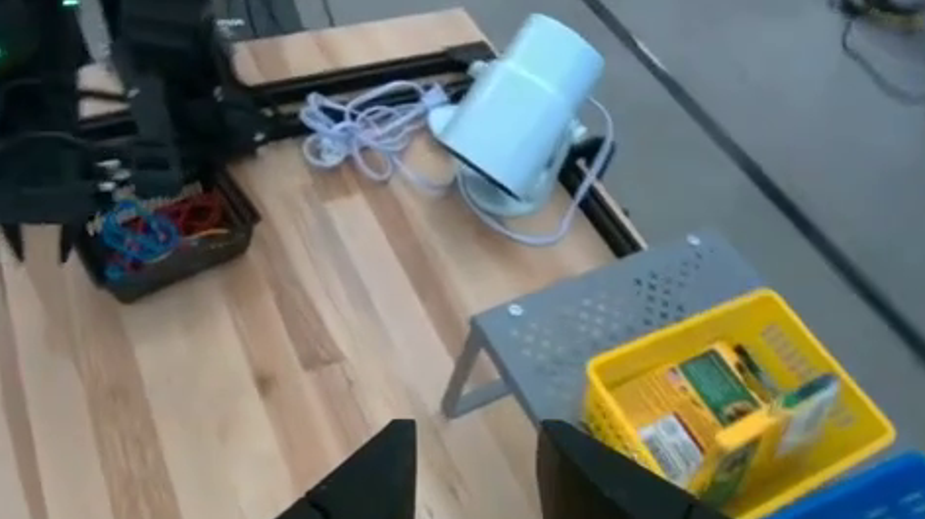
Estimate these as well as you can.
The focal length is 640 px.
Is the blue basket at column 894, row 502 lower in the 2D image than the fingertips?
yes

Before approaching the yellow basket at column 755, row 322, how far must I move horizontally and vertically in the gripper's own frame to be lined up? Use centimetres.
right 20.9 cm; down 8.1 cm

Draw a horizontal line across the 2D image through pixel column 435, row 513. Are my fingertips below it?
no

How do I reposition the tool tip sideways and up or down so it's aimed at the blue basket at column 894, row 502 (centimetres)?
right 26.4 cm; down 16.2 cm

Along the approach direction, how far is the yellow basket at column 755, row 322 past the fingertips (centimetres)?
29.5 cm

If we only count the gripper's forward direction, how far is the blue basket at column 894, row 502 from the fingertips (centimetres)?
21.1 cm

